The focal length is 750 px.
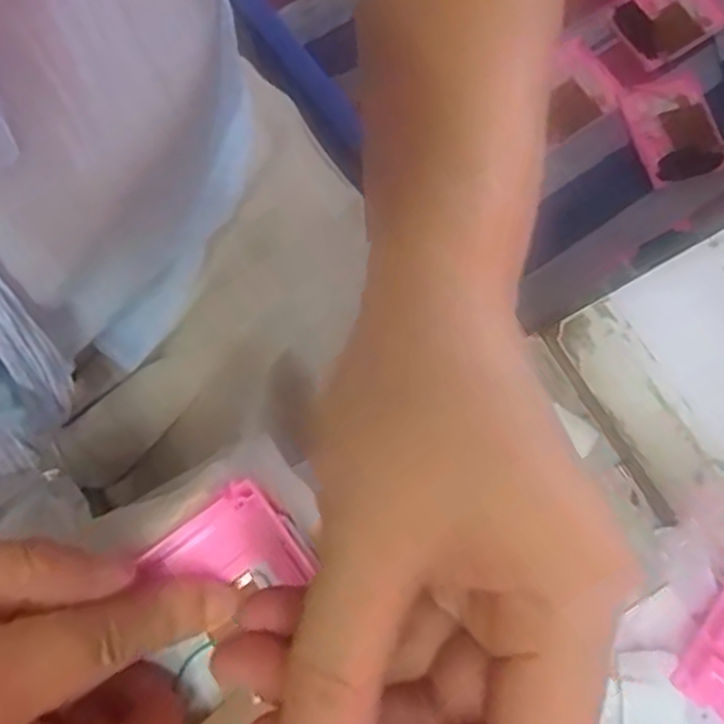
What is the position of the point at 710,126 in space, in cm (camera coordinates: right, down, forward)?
(52.2, -35.2, 105.9)

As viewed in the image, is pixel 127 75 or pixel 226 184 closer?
pixel 127 75

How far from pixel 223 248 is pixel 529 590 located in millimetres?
270

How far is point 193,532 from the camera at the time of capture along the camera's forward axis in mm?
251

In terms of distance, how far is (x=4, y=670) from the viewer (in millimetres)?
182

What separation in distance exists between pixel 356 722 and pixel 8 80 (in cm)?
16.7

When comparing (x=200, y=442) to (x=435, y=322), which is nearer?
(x=435, y=322)

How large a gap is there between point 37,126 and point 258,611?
5.28 inches

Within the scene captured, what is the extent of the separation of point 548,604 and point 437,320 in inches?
2.66

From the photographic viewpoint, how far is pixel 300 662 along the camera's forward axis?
0.533 ft

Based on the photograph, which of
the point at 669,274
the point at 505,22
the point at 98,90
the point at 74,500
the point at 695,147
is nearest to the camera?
the point at 98,90

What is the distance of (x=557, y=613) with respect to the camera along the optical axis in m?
0.159

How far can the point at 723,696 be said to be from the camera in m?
0.246

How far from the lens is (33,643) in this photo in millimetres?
190

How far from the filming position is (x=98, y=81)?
7.93 inches

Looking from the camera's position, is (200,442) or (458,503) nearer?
(458,503)

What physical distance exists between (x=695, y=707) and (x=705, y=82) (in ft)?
3.450

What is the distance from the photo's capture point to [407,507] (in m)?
0.170

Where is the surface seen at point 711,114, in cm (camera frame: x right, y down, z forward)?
(52.4, -37.1, 105.9)

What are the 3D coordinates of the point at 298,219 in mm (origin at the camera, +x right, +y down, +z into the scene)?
(-34, -79, 414)

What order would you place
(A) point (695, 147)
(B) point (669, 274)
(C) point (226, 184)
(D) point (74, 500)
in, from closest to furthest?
(D) point (74, 500) < (B) point (669, 274) < (C) point (226, 184) < (A) point (695, 147)

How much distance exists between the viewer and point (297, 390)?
395 mm

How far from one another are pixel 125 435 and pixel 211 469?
12.5cm
